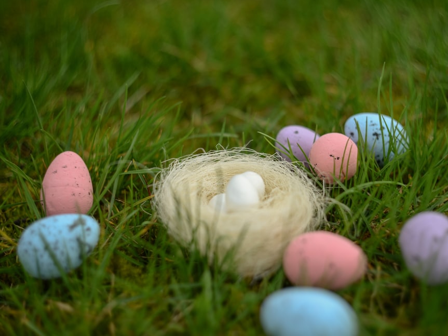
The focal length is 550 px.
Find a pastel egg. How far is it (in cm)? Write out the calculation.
Pixel: (323, 261)
Edge pixels: (283, 258), (366, 263)
Apparent span = sqrt((366 - 283)**2 + (263 - 258)**2) = 83 px
Physical span ~ 4.0 cm
Depth = focal length * physical span / apparent span = 550 * 4.0 / 83 = 26.5 cm
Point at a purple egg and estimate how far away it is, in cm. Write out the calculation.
Pixel: (432, 247)
Edge pixels: (419, 213), (444, 282)
Apparent span = sqrt((444 - 419)**2 + (282 - 213)**2) = 73 px
Physical span ~ 3.5 cm
Depth = focal length * physical span / apparent span = 550 * 3.5 / 73 = 26.4 cm
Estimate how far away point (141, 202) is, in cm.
32.8
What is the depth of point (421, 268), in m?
0.261
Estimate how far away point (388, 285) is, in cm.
27.8
